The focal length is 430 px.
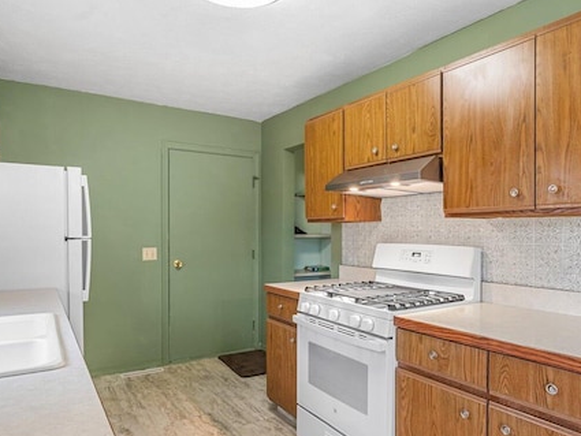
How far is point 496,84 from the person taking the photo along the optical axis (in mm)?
1899

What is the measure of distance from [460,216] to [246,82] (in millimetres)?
2038

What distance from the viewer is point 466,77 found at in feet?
6.69

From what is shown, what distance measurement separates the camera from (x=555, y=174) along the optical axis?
1.67 m

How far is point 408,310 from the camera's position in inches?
77.5

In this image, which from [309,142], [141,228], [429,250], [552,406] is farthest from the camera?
[141,228]

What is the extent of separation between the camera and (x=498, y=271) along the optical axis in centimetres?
221

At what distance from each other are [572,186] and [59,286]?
290 cm

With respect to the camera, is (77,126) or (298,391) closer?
(298,391)

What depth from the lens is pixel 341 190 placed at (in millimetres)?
2732

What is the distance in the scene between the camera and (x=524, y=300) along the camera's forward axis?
2.06 metres

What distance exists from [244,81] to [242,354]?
2.56m

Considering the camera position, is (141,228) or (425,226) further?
(141,228)

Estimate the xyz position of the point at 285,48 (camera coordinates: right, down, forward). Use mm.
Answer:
(-27, -1057, 2773)

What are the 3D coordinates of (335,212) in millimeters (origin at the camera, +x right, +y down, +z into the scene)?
(310, -35, 2923)

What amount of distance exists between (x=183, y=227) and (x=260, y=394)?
5.61ft

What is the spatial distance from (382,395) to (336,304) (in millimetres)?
514

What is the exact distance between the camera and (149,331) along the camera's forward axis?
3973 millimetres

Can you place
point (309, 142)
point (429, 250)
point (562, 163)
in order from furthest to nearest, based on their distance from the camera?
point (309, 142)
point (429, 250)
point (562, 163)

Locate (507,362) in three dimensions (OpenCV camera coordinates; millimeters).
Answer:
(761, 507, 1453)

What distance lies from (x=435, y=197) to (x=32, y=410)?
89.2 inches

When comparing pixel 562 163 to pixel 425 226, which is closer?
pixel 562 163

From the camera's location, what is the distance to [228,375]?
12.3 feet
